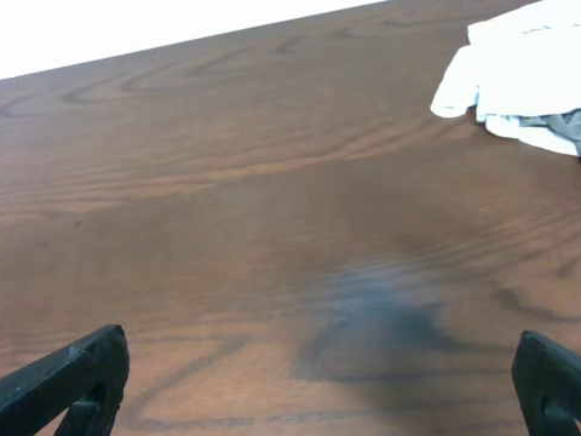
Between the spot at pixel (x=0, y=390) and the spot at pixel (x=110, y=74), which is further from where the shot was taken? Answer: the spot at pixel (x=110, y=74)
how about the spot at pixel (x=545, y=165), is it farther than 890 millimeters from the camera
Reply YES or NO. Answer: NO
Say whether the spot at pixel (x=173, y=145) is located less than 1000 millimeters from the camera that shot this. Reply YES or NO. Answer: YES
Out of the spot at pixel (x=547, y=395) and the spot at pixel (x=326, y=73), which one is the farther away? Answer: the spot at pixel (x=326, y=73)
